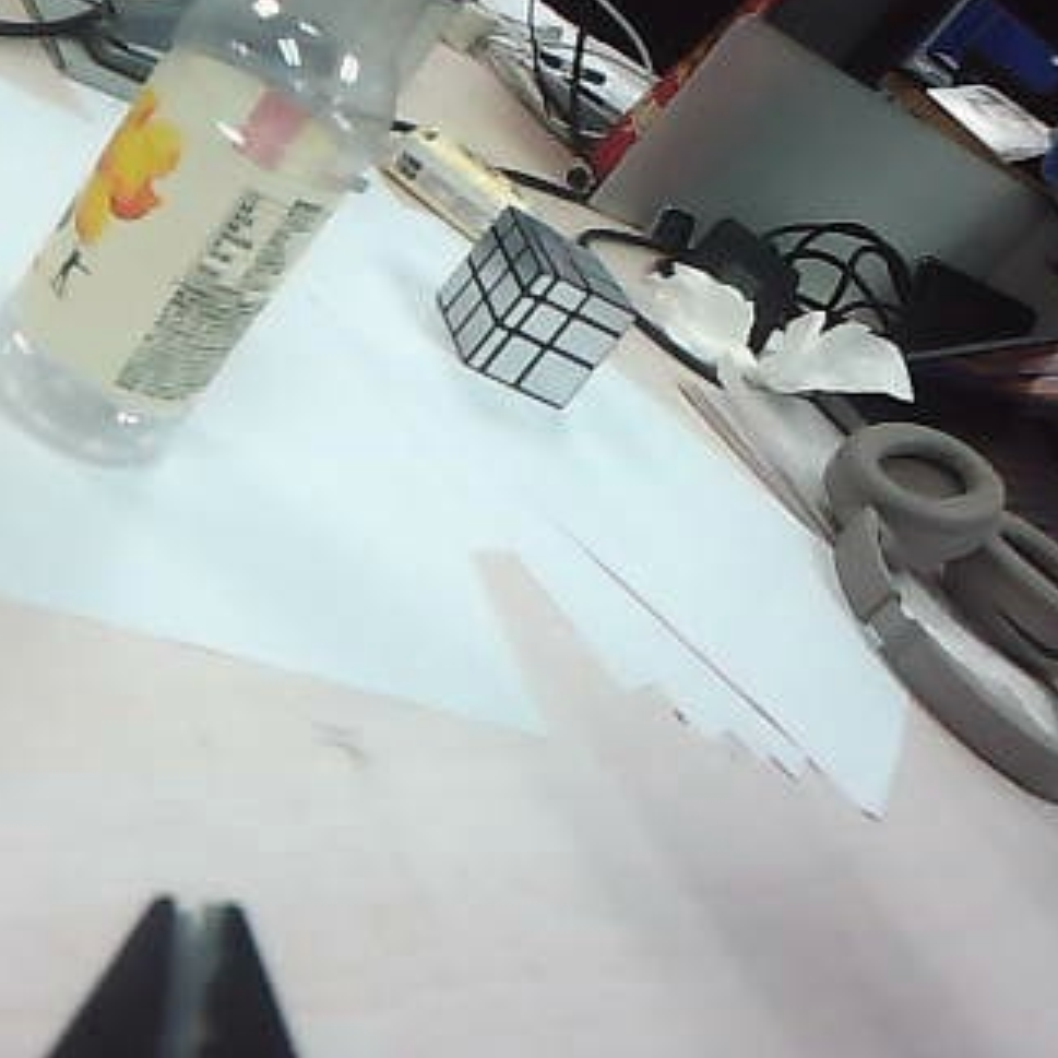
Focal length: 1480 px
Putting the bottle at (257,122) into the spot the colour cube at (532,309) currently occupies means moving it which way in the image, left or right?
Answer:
right
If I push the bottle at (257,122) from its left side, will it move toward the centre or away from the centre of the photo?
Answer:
toward the centre
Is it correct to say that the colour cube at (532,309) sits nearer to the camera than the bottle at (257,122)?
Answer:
no
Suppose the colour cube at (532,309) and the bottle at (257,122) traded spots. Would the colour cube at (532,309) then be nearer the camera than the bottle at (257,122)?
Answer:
yes
